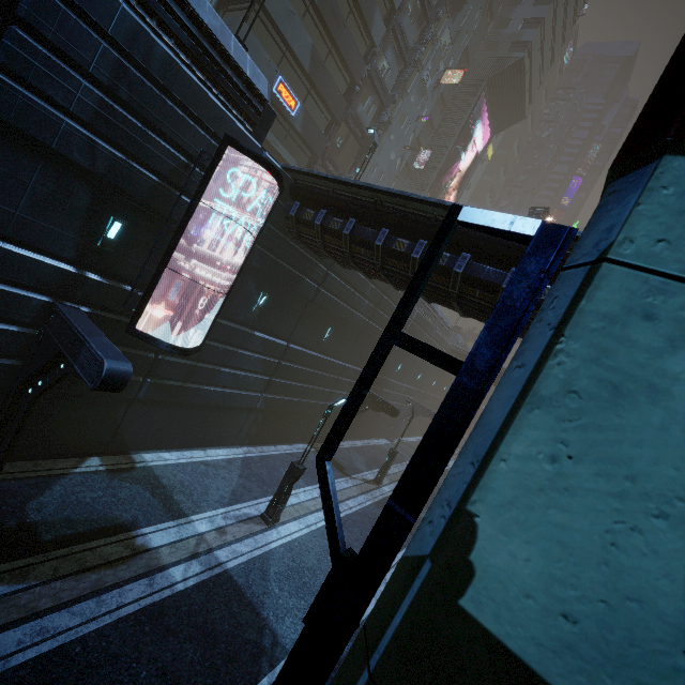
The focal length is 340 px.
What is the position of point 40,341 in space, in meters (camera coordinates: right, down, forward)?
(-7.69, -0.01, 8.71)

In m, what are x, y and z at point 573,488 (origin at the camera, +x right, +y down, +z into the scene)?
(0.86, 0.54, 1.28)

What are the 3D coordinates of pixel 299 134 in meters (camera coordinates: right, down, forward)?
(-2.97, -14.28, 23.50)

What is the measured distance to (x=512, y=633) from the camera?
4.17 feet

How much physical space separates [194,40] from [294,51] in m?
14.8

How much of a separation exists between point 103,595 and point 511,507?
10189 mm

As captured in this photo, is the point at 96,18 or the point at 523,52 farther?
the point at 523,52

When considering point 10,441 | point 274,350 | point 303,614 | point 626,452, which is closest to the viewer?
point 626,452

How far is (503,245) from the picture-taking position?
8.63 meters

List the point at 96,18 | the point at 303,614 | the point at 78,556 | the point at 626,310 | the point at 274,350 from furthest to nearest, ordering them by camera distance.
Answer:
1. the point at 274,350
2. the point at 303,614
3. the point at 78,556
4. the point at 96,18
5. the point at 626,310

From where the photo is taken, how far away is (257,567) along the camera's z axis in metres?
10.7

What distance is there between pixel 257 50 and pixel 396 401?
27.9 meters

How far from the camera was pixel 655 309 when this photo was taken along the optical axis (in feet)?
4.19

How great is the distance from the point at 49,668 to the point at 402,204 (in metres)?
13.2

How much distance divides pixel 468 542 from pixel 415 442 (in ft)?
137

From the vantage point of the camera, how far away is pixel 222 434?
16.3 meters

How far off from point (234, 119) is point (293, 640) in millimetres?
14881

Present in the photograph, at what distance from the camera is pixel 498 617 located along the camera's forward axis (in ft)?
4.26

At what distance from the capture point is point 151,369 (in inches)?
471

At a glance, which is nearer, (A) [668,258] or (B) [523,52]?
(A) [668,258]

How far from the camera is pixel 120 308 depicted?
1023 cm

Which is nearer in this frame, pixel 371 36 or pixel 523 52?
pixel 371 36

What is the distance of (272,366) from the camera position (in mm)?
16609
